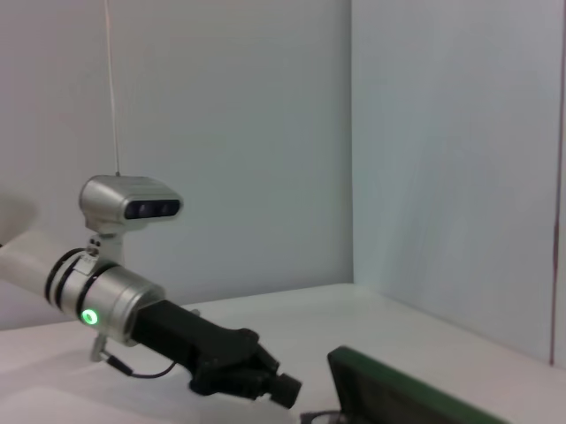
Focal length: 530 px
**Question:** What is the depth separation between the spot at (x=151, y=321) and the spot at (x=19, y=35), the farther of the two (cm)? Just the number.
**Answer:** 24.6

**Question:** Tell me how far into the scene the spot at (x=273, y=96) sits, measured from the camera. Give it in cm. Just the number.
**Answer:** 84.2

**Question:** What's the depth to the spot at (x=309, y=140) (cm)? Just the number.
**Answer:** 88.7

